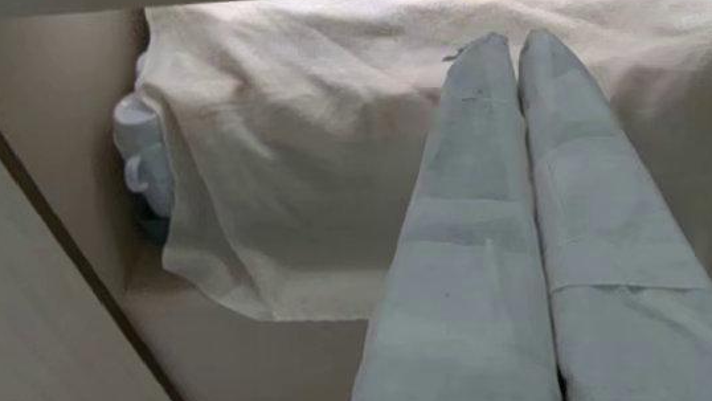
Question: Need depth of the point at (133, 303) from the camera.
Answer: 997 mm.

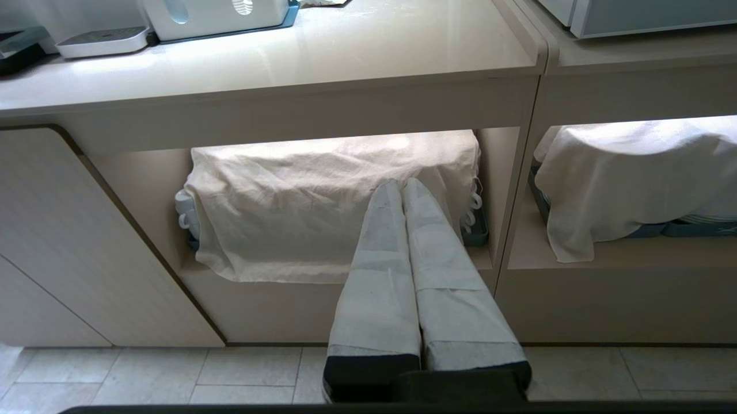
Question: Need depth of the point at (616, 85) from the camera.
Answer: 565 mm.

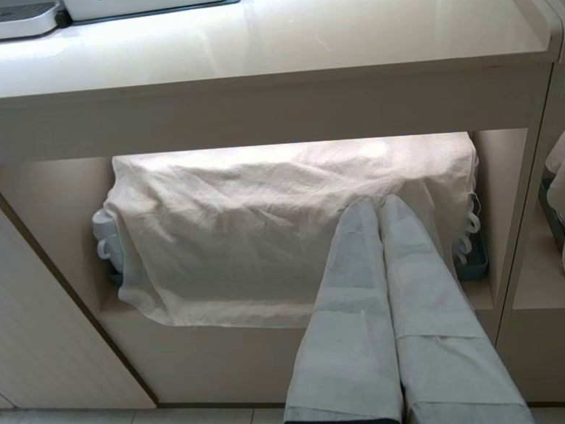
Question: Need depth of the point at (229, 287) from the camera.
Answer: 996 mm.

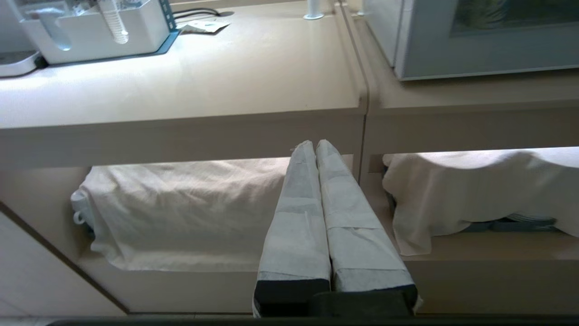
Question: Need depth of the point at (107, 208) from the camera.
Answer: 863 mm.

